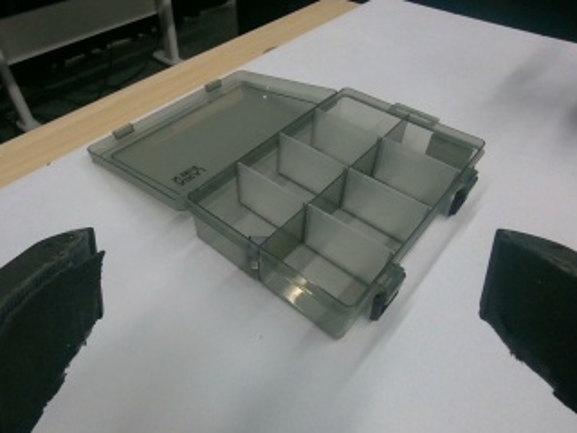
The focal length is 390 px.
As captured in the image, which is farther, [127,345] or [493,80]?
[493,80]

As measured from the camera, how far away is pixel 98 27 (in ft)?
5.454

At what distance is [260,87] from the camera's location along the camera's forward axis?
0.423 m

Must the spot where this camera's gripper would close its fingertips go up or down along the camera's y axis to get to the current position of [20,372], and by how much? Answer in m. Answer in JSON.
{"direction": "down", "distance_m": 0.017}

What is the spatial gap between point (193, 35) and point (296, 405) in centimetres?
241.0

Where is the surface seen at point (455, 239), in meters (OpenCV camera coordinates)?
(0.124, 0.017, 0.303)

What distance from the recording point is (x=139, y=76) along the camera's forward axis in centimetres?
184.9

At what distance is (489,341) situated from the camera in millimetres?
247

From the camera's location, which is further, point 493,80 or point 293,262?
point 493,80

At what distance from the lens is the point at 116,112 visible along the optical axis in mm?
437

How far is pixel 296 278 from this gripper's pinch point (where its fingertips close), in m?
0.111

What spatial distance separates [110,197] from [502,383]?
11.85 inches

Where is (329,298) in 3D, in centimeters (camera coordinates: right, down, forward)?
(2.1, 4.4, 21.1)

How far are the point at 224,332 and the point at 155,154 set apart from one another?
0.178 meters

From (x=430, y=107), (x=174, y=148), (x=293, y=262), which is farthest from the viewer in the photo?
(x=430, y=107)

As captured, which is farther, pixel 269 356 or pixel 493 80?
pixel 493 80

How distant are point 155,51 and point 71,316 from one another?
2.278 meters

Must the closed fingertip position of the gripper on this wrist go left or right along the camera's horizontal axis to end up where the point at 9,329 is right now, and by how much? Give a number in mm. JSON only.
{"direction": "left", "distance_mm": 42}

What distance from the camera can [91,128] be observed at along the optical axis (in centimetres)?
41.3

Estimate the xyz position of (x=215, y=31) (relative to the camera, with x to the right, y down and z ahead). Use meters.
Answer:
(-0.438, -1.102, 2.298)

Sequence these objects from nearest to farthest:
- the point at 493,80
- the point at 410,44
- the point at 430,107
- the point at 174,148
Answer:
the point at 174,148, the point at 430,107, the point at 493,80, the point at 410,44

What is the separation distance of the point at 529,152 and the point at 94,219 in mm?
393

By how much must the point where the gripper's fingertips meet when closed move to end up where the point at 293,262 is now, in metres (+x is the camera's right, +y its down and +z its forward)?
(0.003, 0.025, 0.161)

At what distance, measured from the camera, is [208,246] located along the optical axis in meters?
0.283

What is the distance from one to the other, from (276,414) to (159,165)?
216mm

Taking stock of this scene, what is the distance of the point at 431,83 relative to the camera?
18.59 inches

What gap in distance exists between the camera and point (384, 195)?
27.9cm
